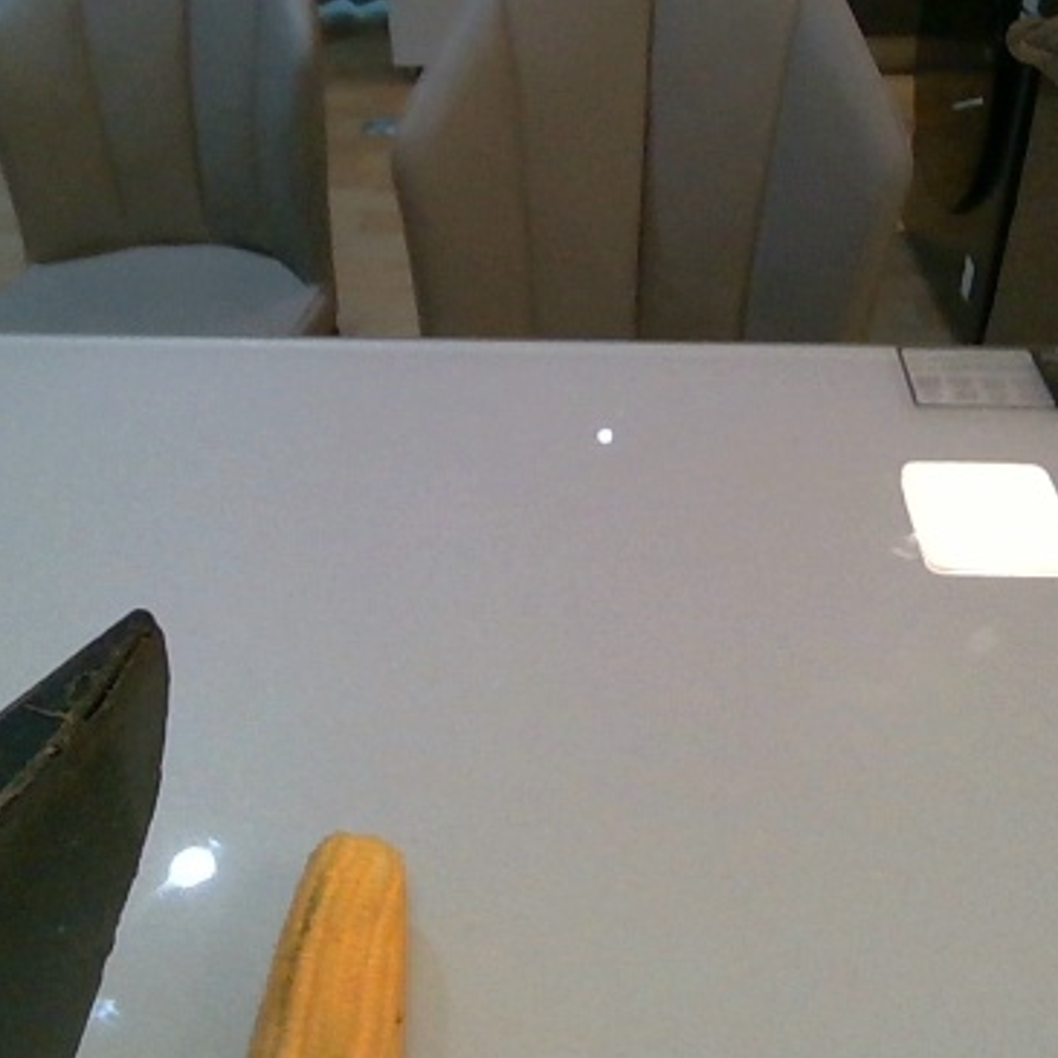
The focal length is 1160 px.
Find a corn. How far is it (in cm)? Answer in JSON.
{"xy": [337, 963], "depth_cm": 36.6}
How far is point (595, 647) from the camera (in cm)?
58.2
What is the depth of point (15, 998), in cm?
7.7
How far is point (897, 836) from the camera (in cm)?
48.6
